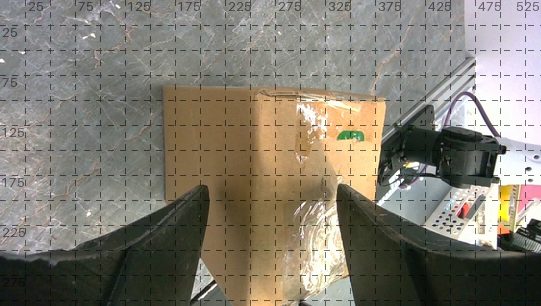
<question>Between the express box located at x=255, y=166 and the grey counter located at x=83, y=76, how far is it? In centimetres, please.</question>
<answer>18.9cm</answer>
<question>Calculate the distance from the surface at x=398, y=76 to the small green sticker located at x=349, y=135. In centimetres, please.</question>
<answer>38.6cm</answer>
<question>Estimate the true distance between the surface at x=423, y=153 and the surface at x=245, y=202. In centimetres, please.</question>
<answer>44.7cm</answer>
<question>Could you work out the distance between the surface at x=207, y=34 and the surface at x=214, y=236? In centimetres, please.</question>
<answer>20.2cm</answer>
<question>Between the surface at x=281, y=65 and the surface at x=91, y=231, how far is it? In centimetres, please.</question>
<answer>26.0cm</answer>
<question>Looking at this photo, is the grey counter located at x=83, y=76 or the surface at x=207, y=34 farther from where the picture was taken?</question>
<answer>the surface at x=207, y=34</answer>
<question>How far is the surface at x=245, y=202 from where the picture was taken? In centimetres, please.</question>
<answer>13.0cm</answer>
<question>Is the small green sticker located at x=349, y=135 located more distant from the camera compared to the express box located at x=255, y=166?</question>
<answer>yes</answer>
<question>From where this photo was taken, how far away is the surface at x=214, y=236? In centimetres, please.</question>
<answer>16.2cm</answer>
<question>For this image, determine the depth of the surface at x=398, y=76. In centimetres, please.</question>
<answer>47.5cm</answer>
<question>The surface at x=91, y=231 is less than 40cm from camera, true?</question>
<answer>yes</answer>
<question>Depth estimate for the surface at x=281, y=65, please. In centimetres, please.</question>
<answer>33.0cm</answer>
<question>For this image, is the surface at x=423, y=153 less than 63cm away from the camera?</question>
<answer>yes</answer>
